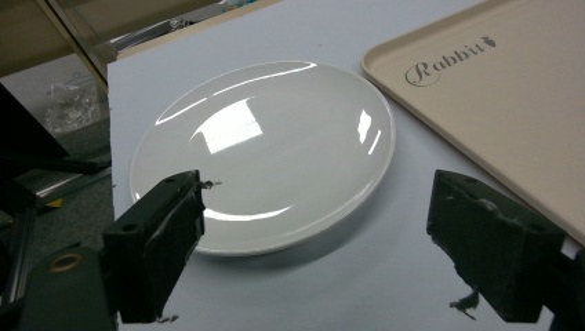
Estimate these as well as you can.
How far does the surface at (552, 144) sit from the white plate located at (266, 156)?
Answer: 189 mm
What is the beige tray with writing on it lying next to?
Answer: A round white plate
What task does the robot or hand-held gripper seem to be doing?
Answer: It seems to be reaching toward a white plate, perhaps to pick it up.
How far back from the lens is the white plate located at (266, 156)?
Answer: 222 mm
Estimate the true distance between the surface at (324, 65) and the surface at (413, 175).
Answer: 138 mm
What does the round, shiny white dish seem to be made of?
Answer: Glazed ceramic or glossy plastic
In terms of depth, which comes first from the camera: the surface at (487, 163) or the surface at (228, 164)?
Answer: the surface at (487, 163)
